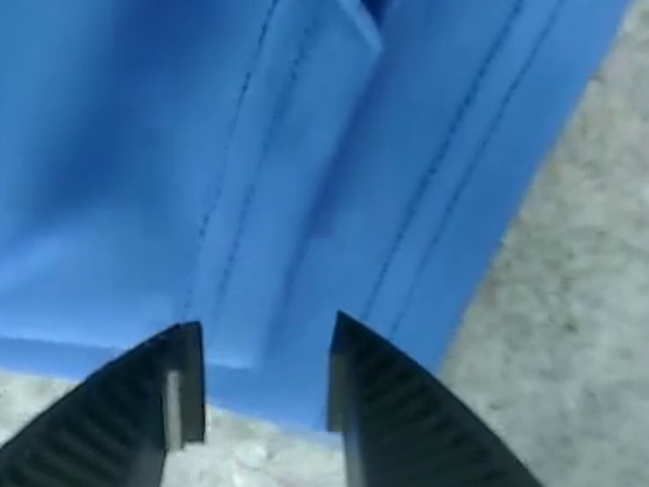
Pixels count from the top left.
Prompt: distance from camera to pixel (73, 361)? (Unit: centimeters)
Response: 14.9 centimetres

Prompt: Along the viewing direction, how far away is pixel (446, 66)? (Unit: centimeters)
Response: 13.6 centimetres

Prompt: i need the depth for pixel (396, 368)
(Unit: centimeters)
Response: 11.9 centimetres

Prompt: Estimate the extra distance from the camera to pixel (271, 474) compared with pixel (608, 75). (Unit: centimeters)
Response: 3.1 centimetres

Prompt: If I'm looking through this camera, how far away is pixel (496, 35)? (Unit: centimeters)
Response: 13.4 centimetres

Prompt: how far away is pixel (176, 159) from the camera in this shot
(Unit: centimeters)
Response: 13.3 centimetres

